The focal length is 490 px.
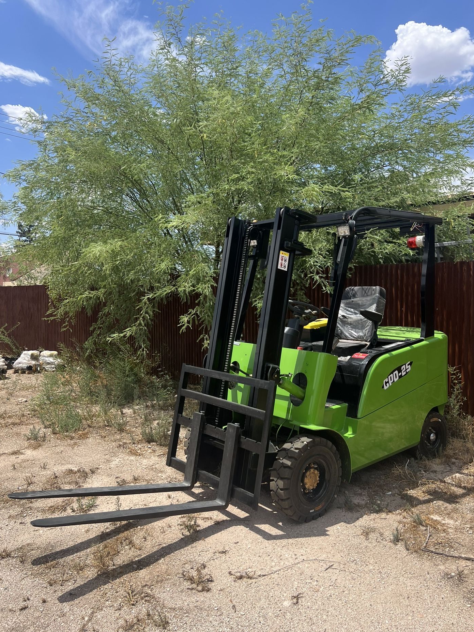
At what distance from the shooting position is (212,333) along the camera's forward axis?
4.45m

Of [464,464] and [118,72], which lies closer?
[464,464]

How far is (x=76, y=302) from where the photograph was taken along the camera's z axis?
8331 millimetres

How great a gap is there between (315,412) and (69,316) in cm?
687

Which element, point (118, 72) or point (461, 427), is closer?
point (461, 427)

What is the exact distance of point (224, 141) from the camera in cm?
653

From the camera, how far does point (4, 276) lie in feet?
85.7

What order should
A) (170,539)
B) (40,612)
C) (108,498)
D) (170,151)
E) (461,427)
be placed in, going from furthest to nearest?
(170,151)
(461,427)
(108,498)
(170,539)
(40,612)

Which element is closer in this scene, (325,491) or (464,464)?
(325,491)

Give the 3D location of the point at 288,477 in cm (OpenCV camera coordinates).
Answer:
(38, 120, 366)

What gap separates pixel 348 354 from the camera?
4.77 metres

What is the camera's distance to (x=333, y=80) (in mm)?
7118

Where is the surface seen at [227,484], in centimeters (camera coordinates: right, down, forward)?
(-7, 127, 373)

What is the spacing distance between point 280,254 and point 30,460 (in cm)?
360

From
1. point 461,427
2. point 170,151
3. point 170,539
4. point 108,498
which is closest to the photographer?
point 170,539

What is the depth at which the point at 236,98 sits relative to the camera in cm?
682

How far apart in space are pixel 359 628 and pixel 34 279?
9300 mm

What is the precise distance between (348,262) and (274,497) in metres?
2.00

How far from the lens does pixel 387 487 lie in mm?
4556

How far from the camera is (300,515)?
376 cm

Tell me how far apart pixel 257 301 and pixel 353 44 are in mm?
4027

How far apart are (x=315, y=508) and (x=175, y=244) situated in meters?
4.41

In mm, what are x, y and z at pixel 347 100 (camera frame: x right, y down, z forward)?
(1616, -3155, 7211)
